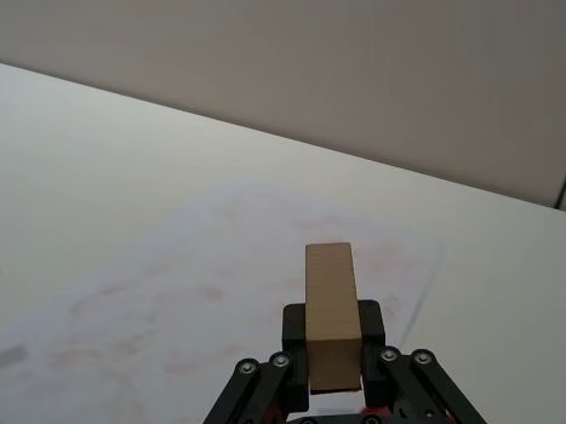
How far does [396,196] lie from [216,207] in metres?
0.163

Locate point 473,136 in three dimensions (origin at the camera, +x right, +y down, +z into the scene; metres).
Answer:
(0.178, -0.071, 0.432)

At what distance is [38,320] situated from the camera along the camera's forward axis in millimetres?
303

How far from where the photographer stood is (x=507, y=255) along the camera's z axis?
367 mm

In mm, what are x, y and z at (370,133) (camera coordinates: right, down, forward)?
(90, -80, 482)

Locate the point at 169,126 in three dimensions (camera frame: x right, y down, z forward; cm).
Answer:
(-12.5, -9.5, 53.5)

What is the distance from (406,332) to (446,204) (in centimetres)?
16.4

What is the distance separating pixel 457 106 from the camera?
0.425 meters

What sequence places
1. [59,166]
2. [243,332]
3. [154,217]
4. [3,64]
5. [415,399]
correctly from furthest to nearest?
[3,64] → [59,166] → [154,217] → [243,332] → [415,399]

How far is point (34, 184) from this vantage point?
0.426 m

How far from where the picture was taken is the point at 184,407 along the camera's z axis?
25.7 cm

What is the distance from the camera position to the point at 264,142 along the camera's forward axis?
512 mm

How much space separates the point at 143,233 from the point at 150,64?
0.899 ft

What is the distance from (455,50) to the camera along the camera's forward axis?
1.315ft

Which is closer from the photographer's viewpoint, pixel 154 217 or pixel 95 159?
pixel 154 217

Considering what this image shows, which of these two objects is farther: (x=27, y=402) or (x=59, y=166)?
(x=59, y=166)

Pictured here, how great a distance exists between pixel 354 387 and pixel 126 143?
0.402 meters

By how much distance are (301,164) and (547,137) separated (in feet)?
0.746

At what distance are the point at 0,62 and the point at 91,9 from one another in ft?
0.704

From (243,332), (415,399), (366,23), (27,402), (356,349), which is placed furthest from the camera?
(366,23)

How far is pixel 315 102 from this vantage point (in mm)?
492

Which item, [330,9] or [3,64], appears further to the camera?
[3,64]

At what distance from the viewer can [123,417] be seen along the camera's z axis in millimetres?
252
